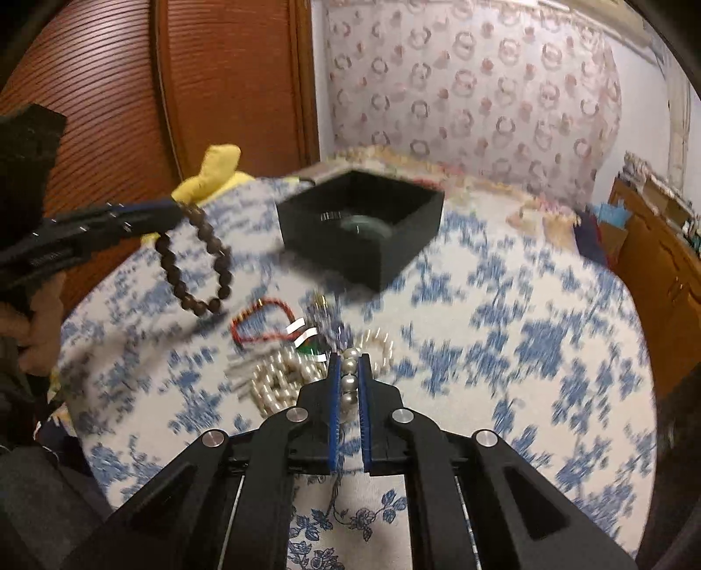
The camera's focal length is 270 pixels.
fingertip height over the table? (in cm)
5.1
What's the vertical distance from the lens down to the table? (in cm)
16.8
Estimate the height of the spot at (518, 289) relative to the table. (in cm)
0.0
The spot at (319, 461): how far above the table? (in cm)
8.9
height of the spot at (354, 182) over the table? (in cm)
4.0
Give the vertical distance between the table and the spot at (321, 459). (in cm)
8.9
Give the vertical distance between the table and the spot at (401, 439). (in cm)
8.5
